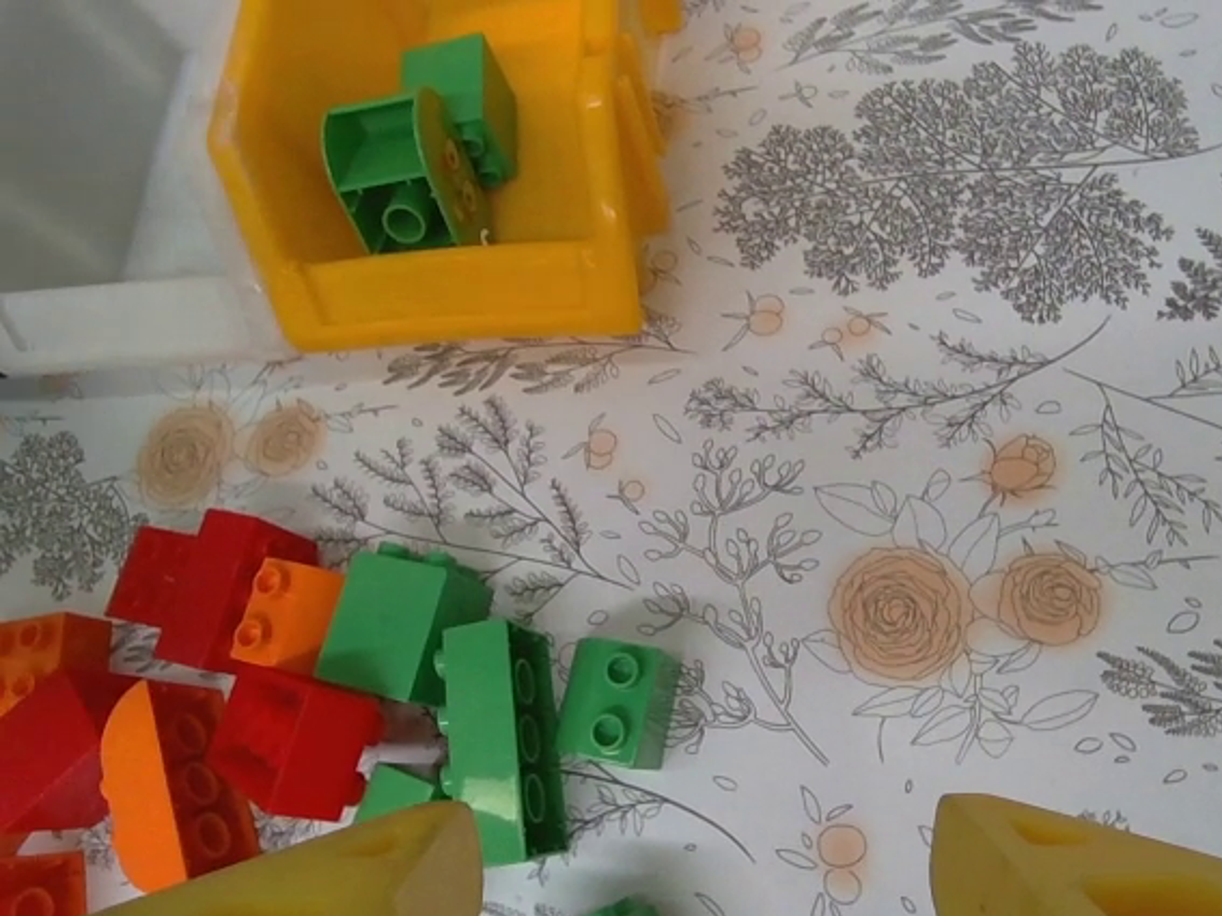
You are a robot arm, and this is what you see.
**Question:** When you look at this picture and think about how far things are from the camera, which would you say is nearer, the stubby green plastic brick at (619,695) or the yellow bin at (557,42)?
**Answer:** the stubby green plastic brick

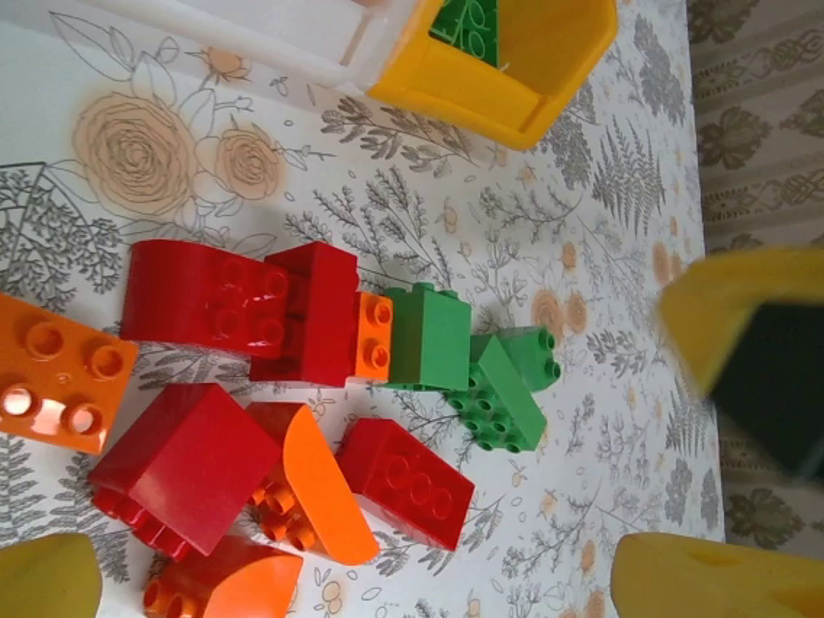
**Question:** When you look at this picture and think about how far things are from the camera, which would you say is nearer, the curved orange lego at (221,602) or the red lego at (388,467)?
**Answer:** the curved orange lego

